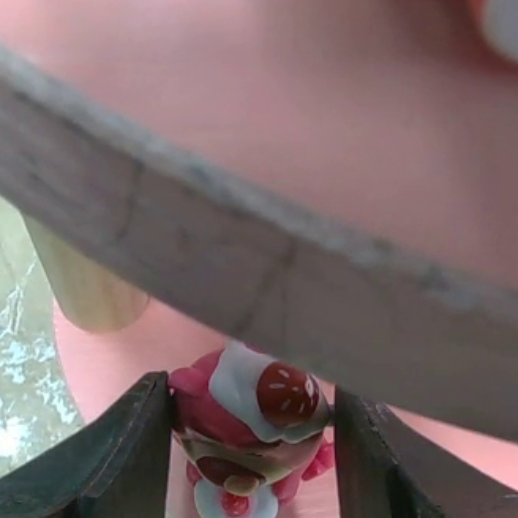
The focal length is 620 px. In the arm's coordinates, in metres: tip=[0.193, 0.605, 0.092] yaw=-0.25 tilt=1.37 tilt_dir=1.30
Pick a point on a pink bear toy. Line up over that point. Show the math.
Pink bear toy: at (251, 412)
Going straight down, the gripper lands at: (253, 387)
Error right in the image: about -0.002 m
Error up in the image: about -0.012 m
Image right, in the arm's axes = (cos(yaw), sin(yaw)) = (cos(-0.25), sin(-0.25)) = (0.969, -0.247)
Image up, in the arm's axes = (-sin(yaw), cos(yaw)) = (0.247, 0.969)
Move = error right * image right + error up * image up = -0.002 * (0.969, -0.247) + (-0.012) * (0.247, 0.969) = (-0.005, -0.011) m
New position = tip + move = (0.193, 0.605) + (-0.005, -0.011) = (0.188, 0.594) m
Distance to move = sqrt((-0.005)^2 + (-0.011)^2) = 0.012 m
Lined up before moving (within 0.02 m)? 0.012 < 0.02, so yes
